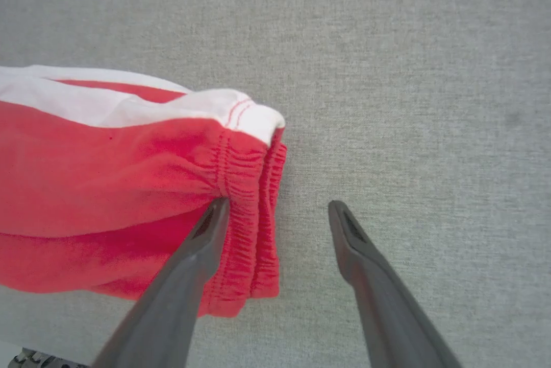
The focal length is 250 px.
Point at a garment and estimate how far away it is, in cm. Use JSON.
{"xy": [93, 154], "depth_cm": 13.4}
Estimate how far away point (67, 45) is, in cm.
17.2
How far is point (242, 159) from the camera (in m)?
0.102
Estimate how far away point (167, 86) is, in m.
0.151
